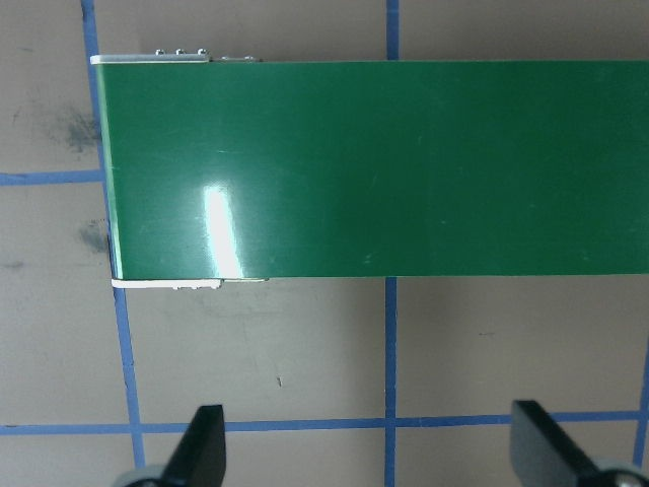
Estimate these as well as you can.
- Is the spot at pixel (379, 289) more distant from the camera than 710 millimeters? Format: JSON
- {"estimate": false}
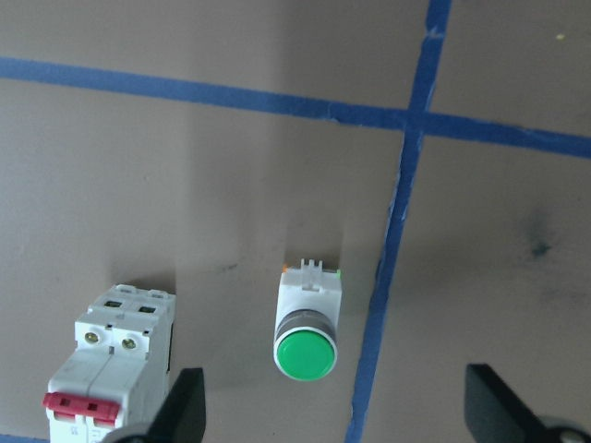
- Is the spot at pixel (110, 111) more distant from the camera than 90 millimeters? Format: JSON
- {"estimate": true}
